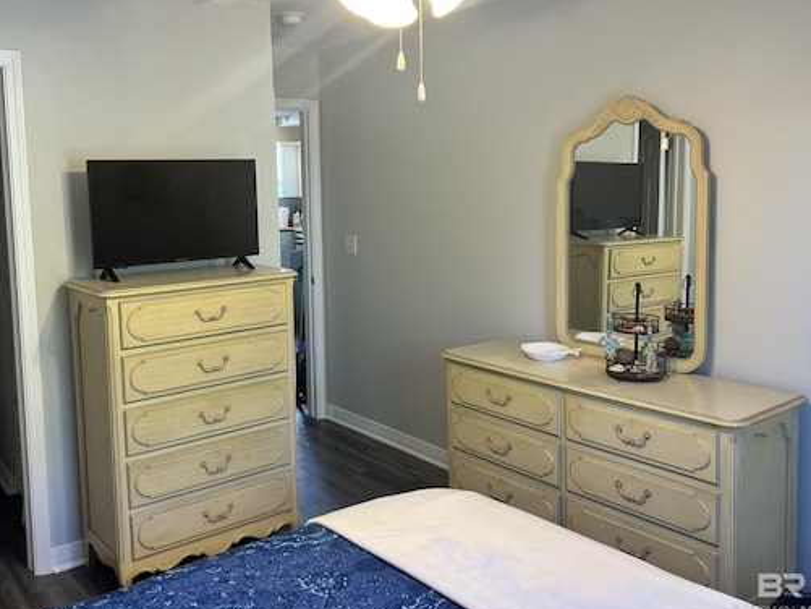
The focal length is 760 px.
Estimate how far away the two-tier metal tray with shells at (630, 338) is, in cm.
291.3
